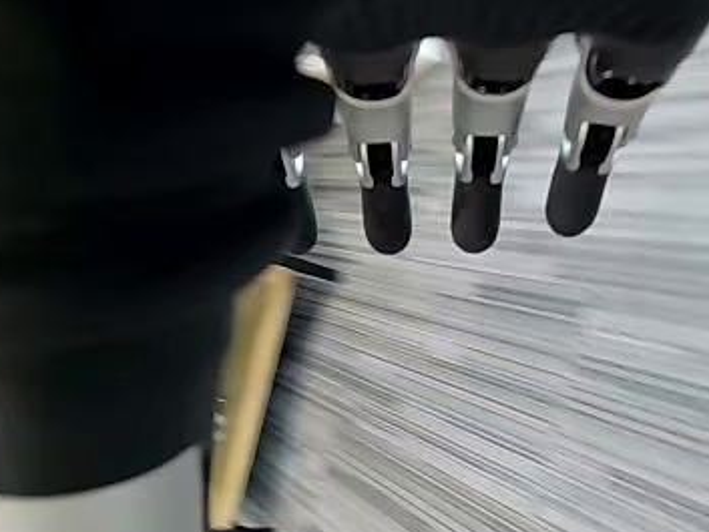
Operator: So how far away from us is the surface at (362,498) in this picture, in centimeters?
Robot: 90 cm
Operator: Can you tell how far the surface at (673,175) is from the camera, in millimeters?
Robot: 702 mm
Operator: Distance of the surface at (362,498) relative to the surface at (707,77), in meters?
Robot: 0.69 m
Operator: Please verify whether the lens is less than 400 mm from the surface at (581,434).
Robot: no
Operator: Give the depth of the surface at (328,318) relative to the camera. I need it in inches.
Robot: 43 in
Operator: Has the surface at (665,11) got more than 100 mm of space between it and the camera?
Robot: no
